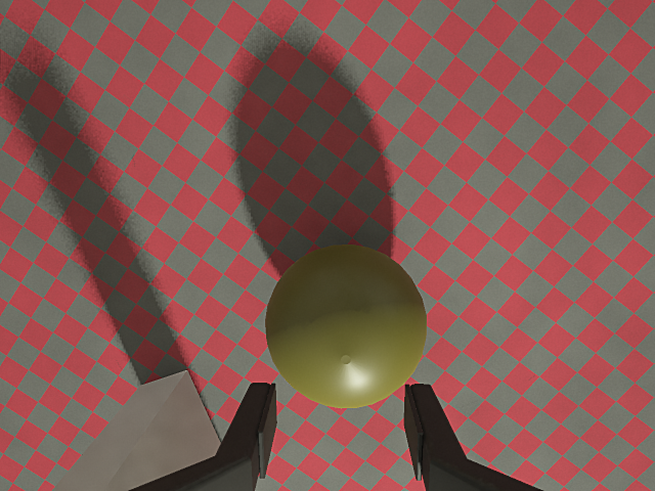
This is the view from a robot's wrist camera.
Query: Ranking the ball located at column 346, row 325 and the point at column 193, row 220 by distance from the camera, which comes out farther?
Result: The point at column 193, row 220
Query: what depth is the point at column 632, row 371 at
Use cm.
Result: 23 cm
Query: What distance is there between the point at column 28, row 299 and the ball located at column 346, row 325, in cm?
Result: 17 cm
Query: What is the direct line distance between the point at column 432, row 273 and the point at column 193, row 220, in cm?
Result: 12 cm
Query: please estimate depth for the point at column 28, row 299
Use cm.
Result: 24 cm
Query: What's the distance from my viewpoint to the point at column 156, row 142, in cm?
Result: 22 cm
Query: which of the point at column 397, row 451 and the point at column 505, row 75 does the camera see from farther away
Result: The point at column 397, row 451
Query: Guess how far the point at column 432, row 273 is from the lens. Use cm.
Result: 23 cm
